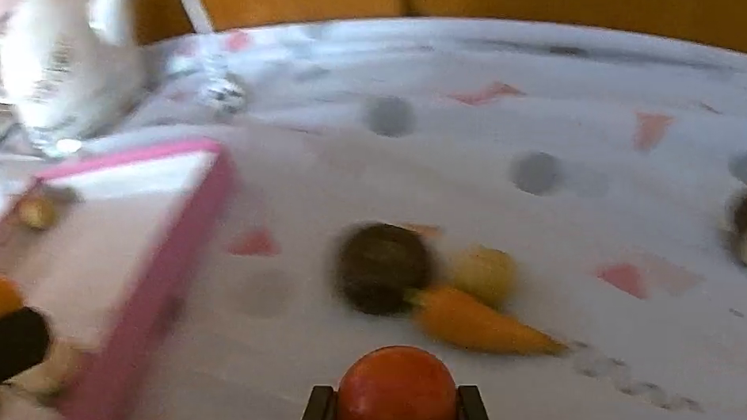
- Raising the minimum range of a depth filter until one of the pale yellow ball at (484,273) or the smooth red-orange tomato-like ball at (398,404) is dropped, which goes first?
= the smooth red-orange tomato-like ball
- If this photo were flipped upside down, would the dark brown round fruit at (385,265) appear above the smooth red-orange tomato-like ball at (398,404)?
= no
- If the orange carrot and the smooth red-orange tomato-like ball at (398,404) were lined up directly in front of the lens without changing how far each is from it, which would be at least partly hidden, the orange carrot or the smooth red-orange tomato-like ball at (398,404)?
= the orange carrot
